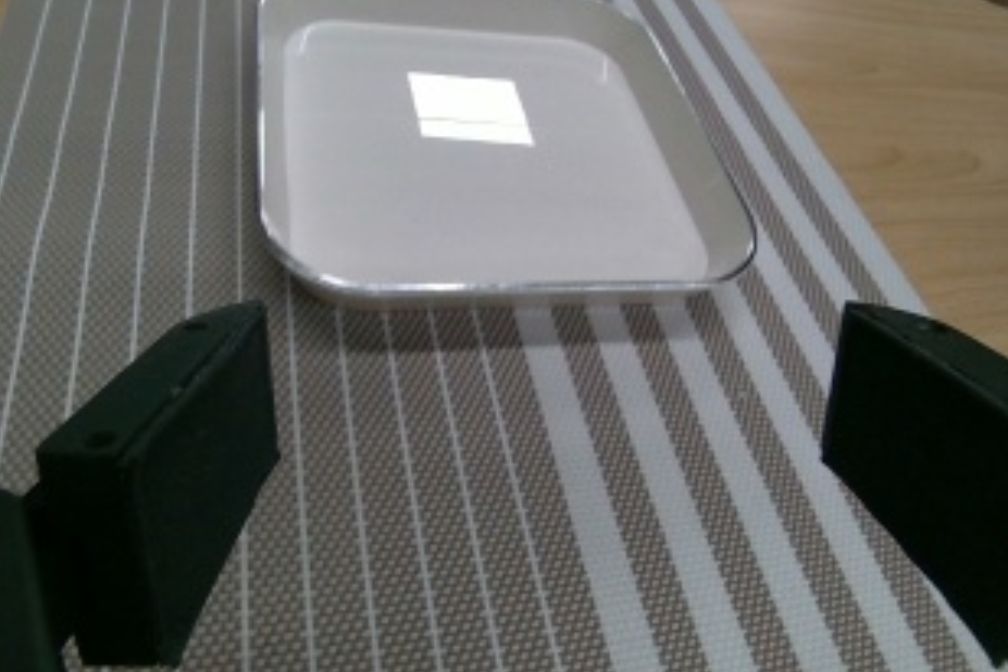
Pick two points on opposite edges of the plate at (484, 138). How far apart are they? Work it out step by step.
Physical size ≈ 15.2 cm
Edges: (259, 138), (706, 138)
Size in pixels = 706 - 259 = 447 px
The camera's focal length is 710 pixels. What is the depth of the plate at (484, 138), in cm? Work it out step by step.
Depth = focal length × physical size / size in pixels = 710 × 15.2 / 447 = 24.1 cm
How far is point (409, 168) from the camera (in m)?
0.232
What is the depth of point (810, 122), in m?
0.302
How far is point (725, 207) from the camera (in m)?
0.236
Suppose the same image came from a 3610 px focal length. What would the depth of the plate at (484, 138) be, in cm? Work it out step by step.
Depth = focal length × physical size / size in pixels = 3610 × 15.2 / 447 = 122.8 cm
